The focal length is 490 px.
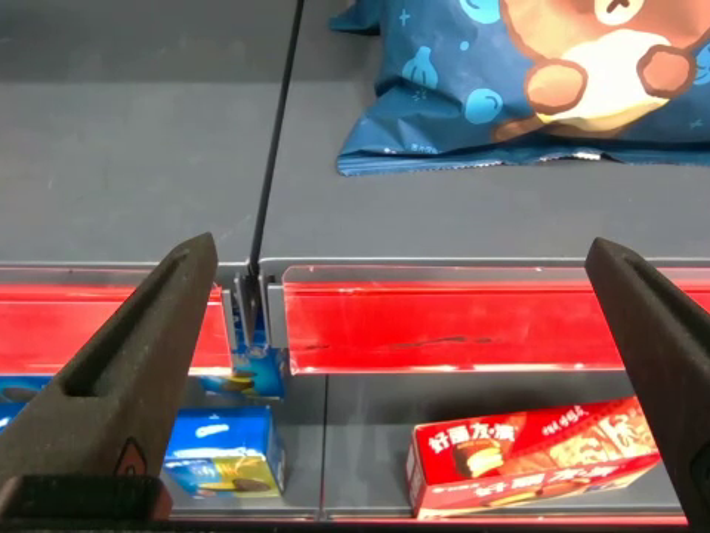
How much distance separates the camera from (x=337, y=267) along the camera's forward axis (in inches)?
7.38

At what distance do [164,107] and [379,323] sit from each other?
0.174m

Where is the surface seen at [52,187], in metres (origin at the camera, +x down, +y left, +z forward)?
(-0.037, 0.139, 0.227)

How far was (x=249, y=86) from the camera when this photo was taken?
0.279 metres

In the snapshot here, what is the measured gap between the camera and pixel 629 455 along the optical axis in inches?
17.54

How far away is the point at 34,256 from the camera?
0.652ft

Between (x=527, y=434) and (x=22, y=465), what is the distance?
46.4cm

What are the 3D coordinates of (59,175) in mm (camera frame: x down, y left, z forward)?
(-43, 139, 232)

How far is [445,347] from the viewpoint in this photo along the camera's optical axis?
0.199 metres

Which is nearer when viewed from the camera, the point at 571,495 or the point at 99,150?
the point at 99,150

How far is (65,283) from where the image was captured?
7.59 inches

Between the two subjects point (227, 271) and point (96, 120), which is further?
point (96, 120)

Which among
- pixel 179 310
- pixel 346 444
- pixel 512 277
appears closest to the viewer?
pixel 179 310

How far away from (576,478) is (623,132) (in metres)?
0.382

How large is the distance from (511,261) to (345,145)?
94 millimetres

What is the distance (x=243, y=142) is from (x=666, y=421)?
0.700 ft

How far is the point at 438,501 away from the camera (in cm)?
45.8

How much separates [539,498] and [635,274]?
478 millimetres

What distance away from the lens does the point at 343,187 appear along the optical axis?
8.62 inches

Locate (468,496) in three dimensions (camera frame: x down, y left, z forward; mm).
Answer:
(220, -108, 457)

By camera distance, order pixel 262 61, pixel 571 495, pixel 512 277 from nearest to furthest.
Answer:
pixel 512 277 → pixel 262 61 → pixel 571 495

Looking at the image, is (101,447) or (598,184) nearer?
(101,447)

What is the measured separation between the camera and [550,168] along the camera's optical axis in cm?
22.7
